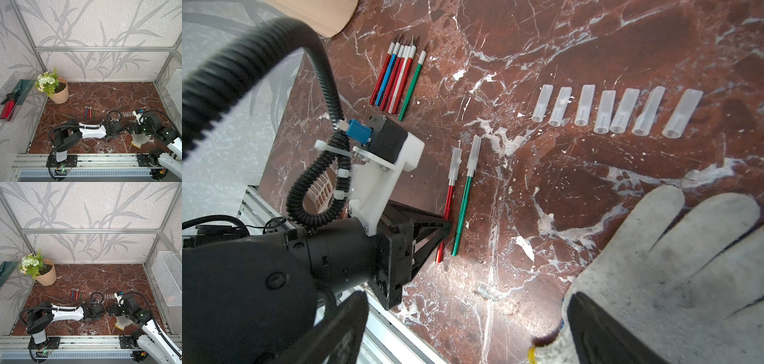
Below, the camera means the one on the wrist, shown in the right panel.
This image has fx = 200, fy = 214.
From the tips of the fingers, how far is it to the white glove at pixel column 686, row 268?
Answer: about 18.6 centimeters
